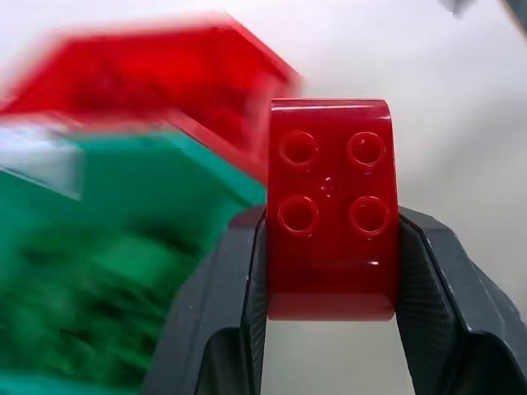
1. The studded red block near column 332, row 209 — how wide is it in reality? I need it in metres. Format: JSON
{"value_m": 0.029}
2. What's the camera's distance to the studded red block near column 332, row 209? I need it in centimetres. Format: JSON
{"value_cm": 8.4}
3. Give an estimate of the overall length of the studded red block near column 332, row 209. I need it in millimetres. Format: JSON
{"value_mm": 52}
